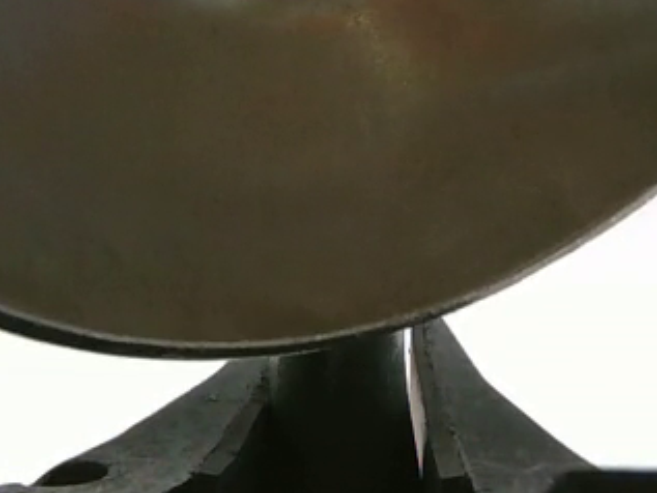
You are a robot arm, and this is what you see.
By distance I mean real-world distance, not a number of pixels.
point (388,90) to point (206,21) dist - 0.027m
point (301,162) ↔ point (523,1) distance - 0.038m
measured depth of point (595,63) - 0.104m
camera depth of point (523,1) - 0.109m
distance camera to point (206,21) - 0.112m
